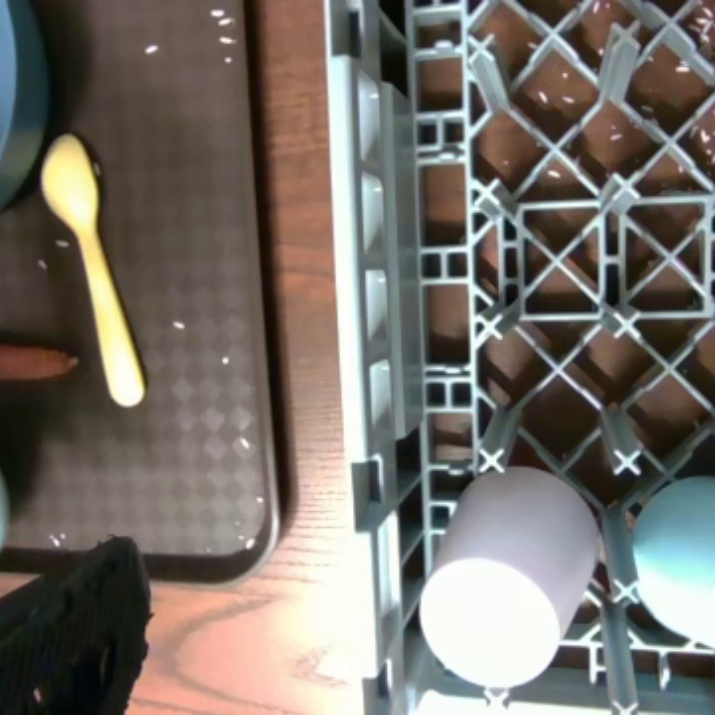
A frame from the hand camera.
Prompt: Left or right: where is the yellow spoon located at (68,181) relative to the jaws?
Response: Left.

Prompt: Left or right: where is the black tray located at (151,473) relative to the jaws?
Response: Left.

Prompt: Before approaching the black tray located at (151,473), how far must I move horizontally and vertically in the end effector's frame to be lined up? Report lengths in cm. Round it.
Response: 18 centimeters left, 16 centimeters down.

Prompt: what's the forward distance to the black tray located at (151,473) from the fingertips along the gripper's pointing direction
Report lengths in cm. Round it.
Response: 25 centimeters.

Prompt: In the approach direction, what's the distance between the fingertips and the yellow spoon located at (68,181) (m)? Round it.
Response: 0.30 meters.

